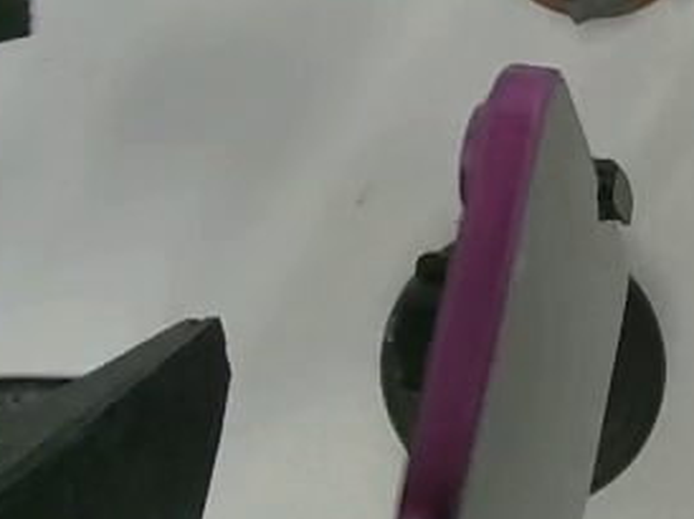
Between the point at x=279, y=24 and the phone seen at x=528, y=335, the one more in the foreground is the phone seen at x=528, y=335.
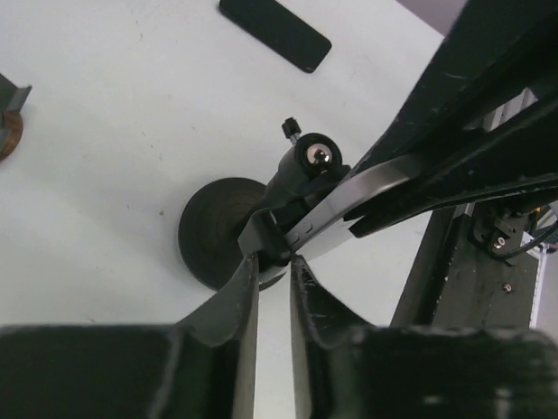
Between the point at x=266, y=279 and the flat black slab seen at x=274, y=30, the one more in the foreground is the point at x=266, y=279.
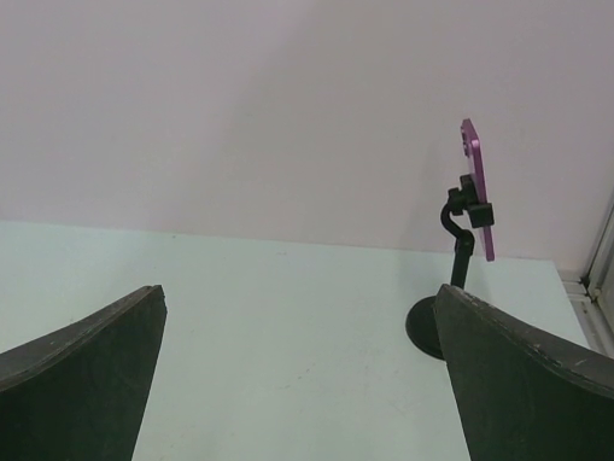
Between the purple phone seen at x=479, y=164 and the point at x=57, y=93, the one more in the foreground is the purple phone seen at x=479, y=164.
